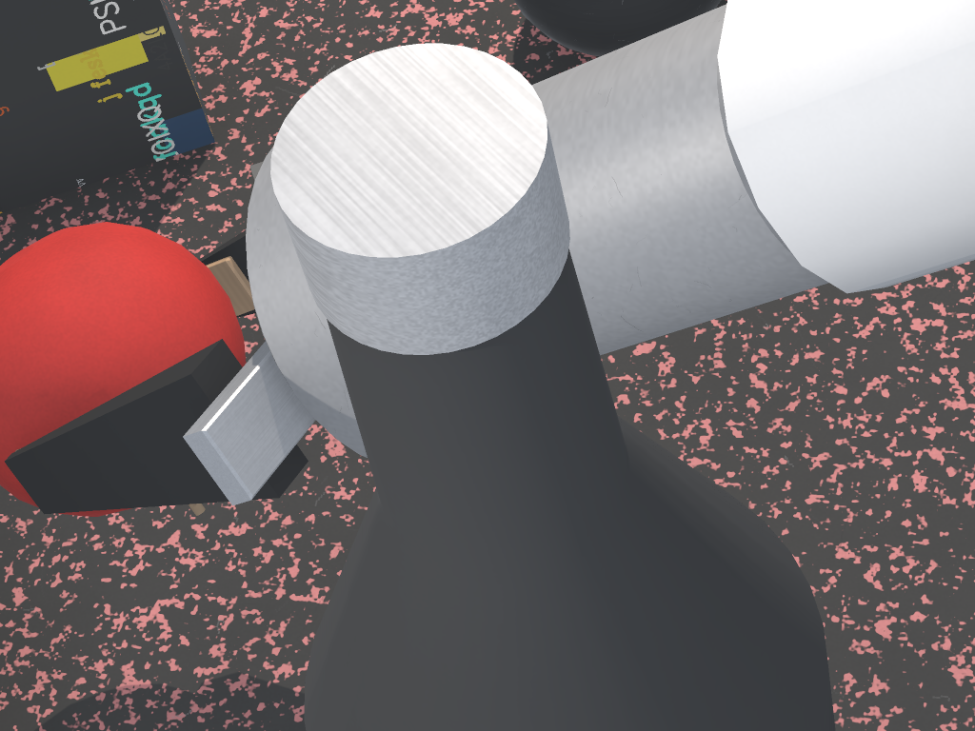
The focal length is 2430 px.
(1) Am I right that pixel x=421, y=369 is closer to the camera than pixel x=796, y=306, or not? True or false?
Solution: True
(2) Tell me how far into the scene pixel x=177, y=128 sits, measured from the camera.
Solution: 26.4 inches
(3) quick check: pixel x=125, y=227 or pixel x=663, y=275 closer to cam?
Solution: Pixel x=663, y=275
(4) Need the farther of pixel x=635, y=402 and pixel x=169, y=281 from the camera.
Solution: Pixel x=635, y=402
